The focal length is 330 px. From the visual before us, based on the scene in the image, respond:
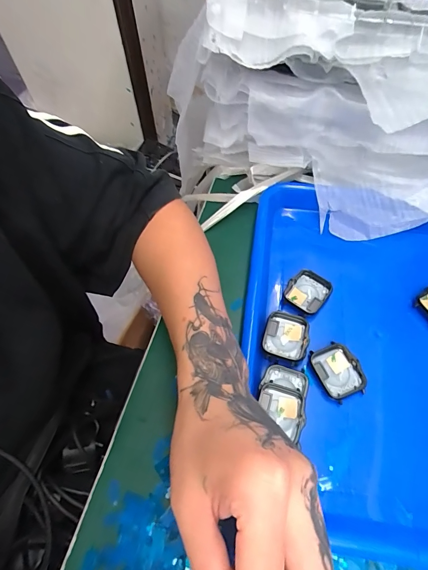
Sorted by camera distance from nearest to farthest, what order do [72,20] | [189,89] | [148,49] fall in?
[189,89]
[72,20]
[148,49]

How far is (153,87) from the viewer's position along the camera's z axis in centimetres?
139.4

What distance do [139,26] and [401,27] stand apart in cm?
124.5

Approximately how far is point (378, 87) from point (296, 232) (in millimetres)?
188

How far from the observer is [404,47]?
26.8cm

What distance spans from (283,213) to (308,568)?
35.0cm

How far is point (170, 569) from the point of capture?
236mm

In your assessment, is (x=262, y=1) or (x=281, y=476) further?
(x=262, y=1)

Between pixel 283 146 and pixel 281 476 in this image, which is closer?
pixel 281 476

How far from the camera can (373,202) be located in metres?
0.363

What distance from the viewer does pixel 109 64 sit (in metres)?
1.165

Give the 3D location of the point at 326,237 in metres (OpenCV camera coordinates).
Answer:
(0.148, -0.063, 0.435)

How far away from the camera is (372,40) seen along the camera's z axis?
27.9 cm

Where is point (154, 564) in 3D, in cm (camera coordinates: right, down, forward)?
(-4.3, 20.0, 23.8)

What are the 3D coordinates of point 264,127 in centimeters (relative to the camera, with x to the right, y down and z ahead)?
(5.4, -16.6, 35.1)

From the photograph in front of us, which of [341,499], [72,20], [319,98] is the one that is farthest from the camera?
[72,20]

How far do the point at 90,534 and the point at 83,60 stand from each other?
4.504 feet

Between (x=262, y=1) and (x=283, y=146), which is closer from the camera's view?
(x=262, y=1)

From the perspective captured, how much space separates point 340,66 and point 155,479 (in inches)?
15.17

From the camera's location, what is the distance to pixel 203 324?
9.33 inches

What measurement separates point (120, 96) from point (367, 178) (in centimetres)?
115.3

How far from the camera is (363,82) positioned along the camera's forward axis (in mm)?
296

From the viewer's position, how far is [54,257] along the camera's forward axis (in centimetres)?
30.3
